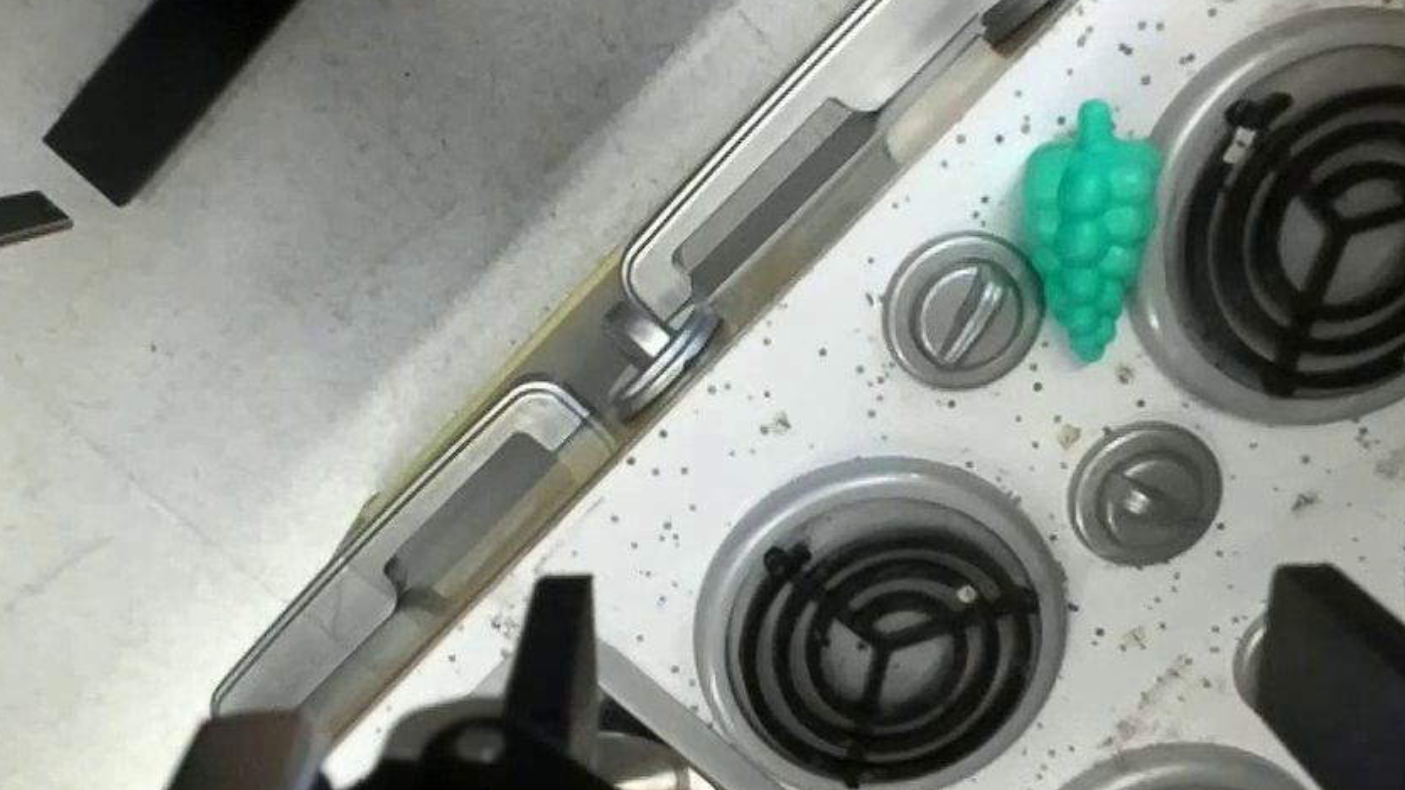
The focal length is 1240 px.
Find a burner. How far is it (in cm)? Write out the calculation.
Location: (891, 623)
Endpoints: (745, 675), (1038, 645)
Span in pixels = √((1038 - 745)² + (675 - 645)²) = 295 px
Real span ≈ 10.5 cm
Depth = focal length · real span / span in pixels = 1240 · 10.5 / 295 = 44.1 cm
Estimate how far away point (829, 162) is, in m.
0.527
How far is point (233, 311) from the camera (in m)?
0.980
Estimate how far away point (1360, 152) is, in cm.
38.0
